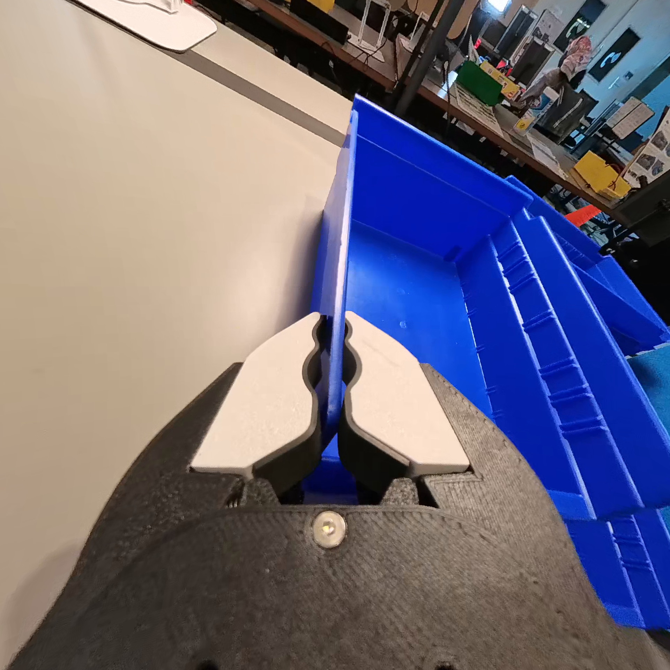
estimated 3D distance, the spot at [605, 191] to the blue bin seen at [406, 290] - 91 inches
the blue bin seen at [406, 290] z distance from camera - 12 inches
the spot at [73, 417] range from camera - 6 inches
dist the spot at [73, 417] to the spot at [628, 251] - 84 inches
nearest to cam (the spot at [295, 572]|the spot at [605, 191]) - The spot at [295, 572]
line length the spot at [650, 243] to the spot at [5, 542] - 81 inches
